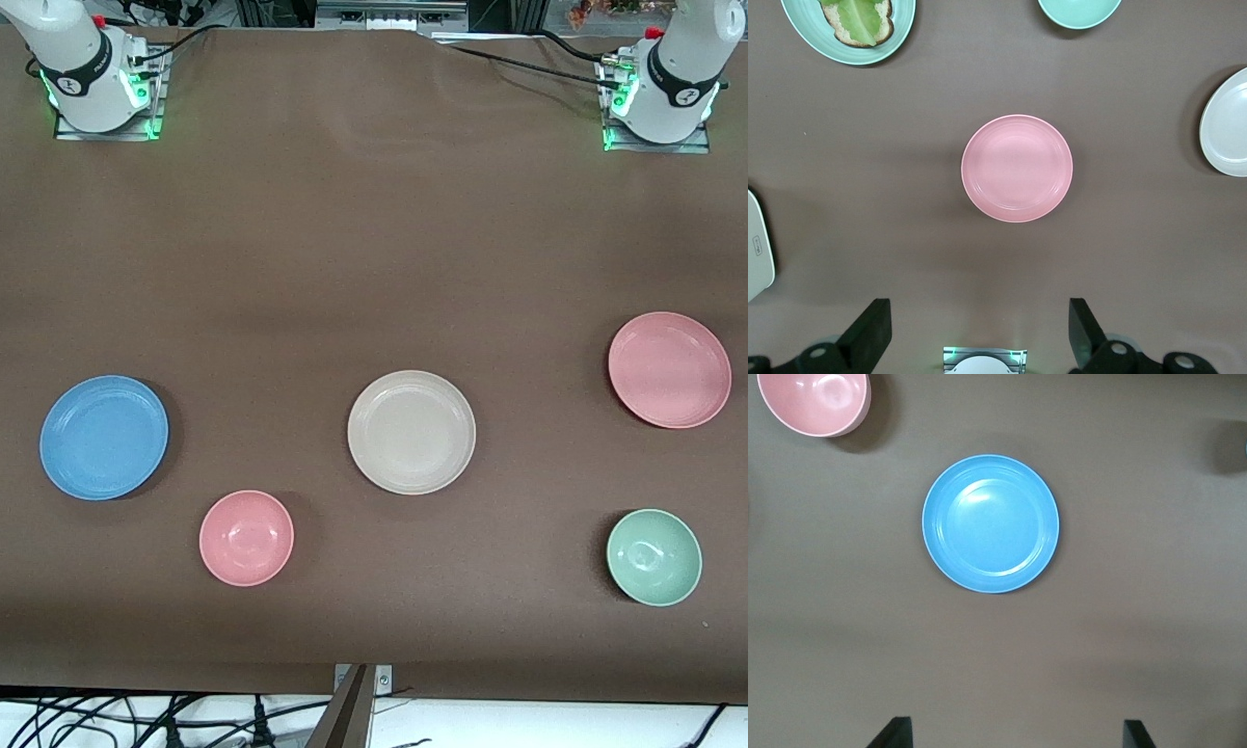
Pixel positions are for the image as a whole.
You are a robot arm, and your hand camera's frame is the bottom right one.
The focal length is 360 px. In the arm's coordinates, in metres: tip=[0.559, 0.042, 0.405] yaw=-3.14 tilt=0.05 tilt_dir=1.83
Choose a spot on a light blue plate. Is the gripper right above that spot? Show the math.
Light blue plate: pixel (991, 523)
Going straight down, the gripper lands at: (1031, 593)
Error right in the picture ≈ -0.059 m
Error up in the picture ≈ 0.109 m
Picture right, in the arm's axes = (cos(yaw), sin(yaw)) = (cos(-3.14), sin(-3.14)) = (-1.000, -0.002)
Picture up, in the arm's axes = (-sin(yaw), cos(yaw)) = (0.002, -1.000)
Move = error right × picture right + error up × picture up = -0.059 × (-1.000, -0.002) + 0.109 × (0.002, -1.000) = (0.059, -0.109) m
New position = tip + move = (0.559, 0.042) + (0.059, -0.109) = (0.618, -0.067) m
Length of the move = √(0.059² + (-0.109)²) = 0.124 m
Lined up (within 0.02 m)? 0.124 ≥ 0.02, so no
